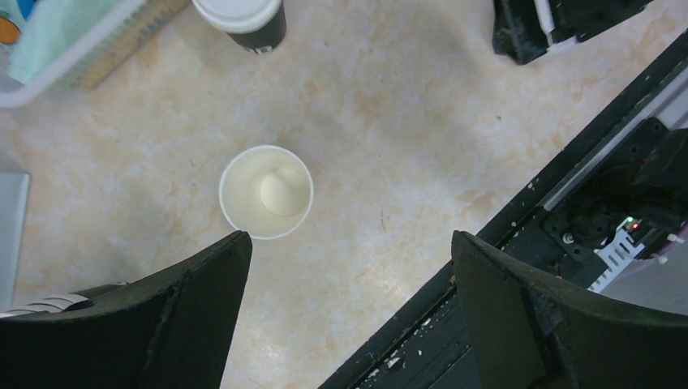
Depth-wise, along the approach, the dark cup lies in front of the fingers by 28.9 cm.
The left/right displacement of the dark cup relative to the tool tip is 9.9 cm left.
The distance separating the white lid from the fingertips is 27.2 cm.
